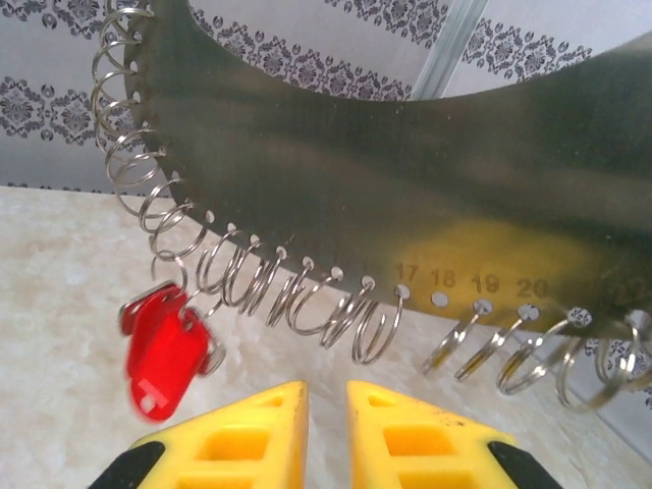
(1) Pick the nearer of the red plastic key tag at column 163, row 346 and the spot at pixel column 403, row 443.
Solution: the spot at pixel column 403, row 443
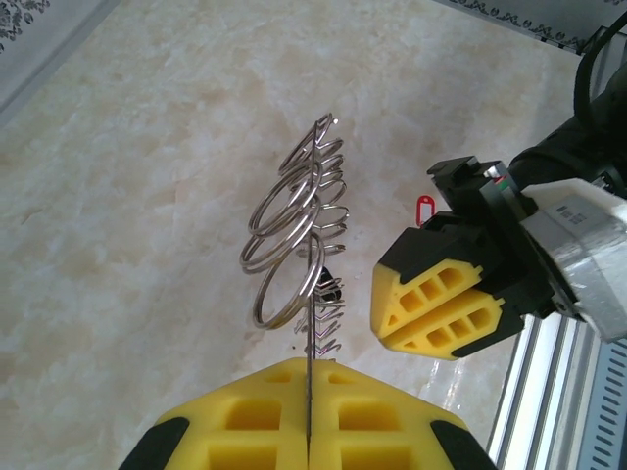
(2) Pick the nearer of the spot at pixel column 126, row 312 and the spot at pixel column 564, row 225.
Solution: the spot at pixel column 564, row 225
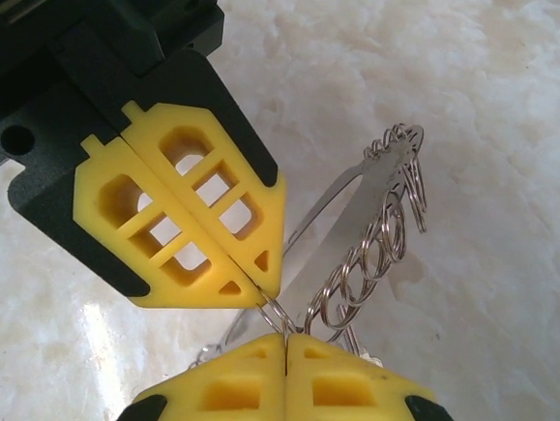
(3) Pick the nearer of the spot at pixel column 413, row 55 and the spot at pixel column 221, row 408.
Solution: the spot at pixel column 221, row 408
